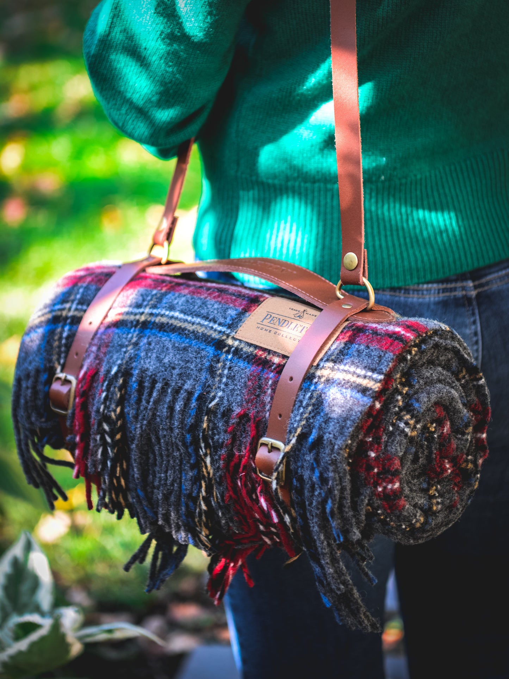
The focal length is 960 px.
Q: Camera-to-blurred leaf seen at [115, 633] range?
[A] 1.035 m
[B] 0.574 m
A: A
Q: In the actual world, the surface at [322, 301] is how far from the leather handle seen at [277, 277]?
[A] 0.045 m
[B] 0.024 m
A: A
Q: Would you say the surface at [322, 301] lies more than 0.3 m from where the camera is?
[A] Yes
[B] No
A: A
Q: Camera distance of the leather handle seen at [277, 277]?
[A] 0.358 m
[B] 1.535 m
[C] 3.179 m
[D] 0.741 m
A: D
Q: How far does the camera sit from the brass ring seen at [367, 288]?
[A] 1.461 m
[B] 0.713 m
A: B
